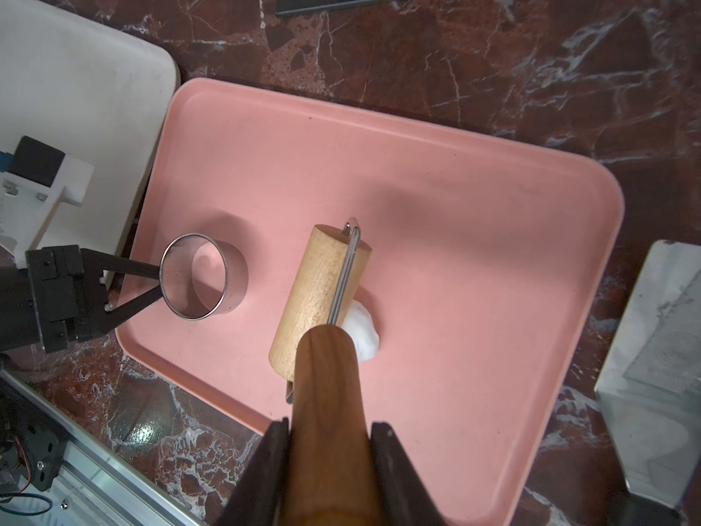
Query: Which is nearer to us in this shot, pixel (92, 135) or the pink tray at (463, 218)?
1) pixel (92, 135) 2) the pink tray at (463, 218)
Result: 2) the pink tray at (463, 218)
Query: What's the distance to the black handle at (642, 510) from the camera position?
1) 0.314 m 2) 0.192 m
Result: 2) 0.192 m
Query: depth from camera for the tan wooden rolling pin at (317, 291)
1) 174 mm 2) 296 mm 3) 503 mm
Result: 1) 174 mm
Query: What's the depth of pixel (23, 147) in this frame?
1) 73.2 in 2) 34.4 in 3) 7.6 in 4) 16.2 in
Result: 3) 7.6 in
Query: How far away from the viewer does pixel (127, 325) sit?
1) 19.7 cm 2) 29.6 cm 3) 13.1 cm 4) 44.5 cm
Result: 2) 29.6 cm
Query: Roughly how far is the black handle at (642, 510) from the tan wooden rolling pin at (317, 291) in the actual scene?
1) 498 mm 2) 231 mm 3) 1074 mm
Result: 2) 231 mm
